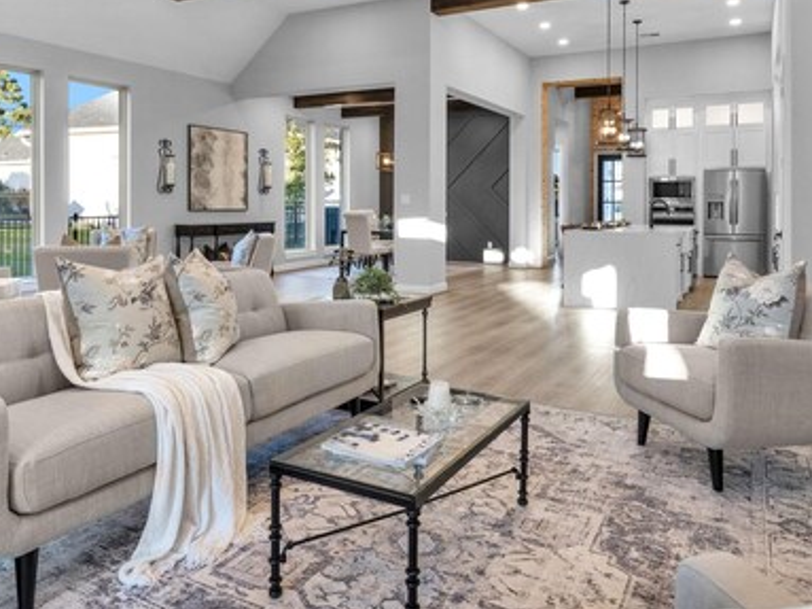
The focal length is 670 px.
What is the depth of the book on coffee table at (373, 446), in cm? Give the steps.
Edges: (324, 441), (425, 464)
Actual span ≈ 32.1 cm
Apparent span = √((425 − 324)² + (464 − 441)²) = 104 px
Depth = focal length × actual span ÷ apparent span = 670 × 32.1 ÷ 104 = 206.8 cm
